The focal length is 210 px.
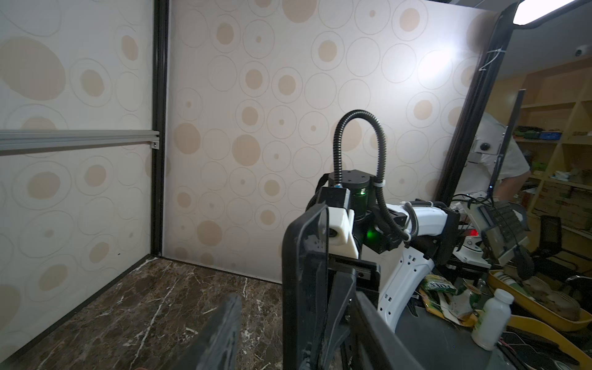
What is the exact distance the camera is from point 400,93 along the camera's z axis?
66.7 centimetres

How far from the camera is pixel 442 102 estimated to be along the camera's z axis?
2.171 feet

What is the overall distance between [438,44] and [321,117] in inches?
15.73

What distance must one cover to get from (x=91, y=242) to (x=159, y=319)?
0.289m

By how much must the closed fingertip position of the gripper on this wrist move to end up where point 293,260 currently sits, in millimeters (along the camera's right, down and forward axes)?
(1, -12, 22)

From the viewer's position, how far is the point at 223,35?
0.683m

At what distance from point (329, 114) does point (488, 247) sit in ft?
1.947

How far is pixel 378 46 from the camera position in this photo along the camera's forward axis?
0.644m

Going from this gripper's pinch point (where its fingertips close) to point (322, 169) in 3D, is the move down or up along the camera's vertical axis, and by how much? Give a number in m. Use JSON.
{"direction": "up", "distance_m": 0.104}

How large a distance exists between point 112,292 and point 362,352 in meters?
0.814

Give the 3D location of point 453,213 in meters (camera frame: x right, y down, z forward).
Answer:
(0.346, 0.056, 0.447)

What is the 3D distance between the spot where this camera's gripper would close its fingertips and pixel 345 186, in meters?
0.199

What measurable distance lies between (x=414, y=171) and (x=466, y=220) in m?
0.267

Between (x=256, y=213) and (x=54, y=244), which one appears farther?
(x=256, y=213)

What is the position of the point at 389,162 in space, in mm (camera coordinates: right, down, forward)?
(332, -72, 716)

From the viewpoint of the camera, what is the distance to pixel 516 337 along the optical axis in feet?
2.744

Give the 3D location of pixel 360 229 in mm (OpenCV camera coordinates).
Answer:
(104, 63, 318)

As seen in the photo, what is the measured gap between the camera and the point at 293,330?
12.0 cm

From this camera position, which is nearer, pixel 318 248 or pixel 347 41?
pixel 318 248

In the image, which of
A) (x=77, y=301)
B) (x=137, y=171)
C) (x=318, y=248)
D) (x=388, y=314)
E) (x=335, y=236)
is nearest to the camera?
(x=318, y=248)

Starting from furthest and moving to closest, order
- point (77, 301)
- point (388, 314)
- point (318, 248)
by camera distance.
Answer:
point (77, 301)
point (388, 314)
point (318, 248)

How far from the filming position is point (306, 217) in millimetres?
135

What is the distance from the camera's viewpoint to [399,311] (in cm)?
47.7

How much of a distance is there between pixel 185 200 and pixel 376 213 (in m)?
0.746

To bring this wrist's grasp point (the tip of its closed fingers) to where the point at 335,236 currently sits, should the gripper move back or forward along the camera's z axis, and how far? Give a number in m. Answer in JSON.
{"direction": "forward", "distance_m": 0.099}

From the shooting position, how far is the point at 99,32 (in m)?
0.514

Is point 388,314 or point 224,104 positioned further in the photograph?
point 224,104
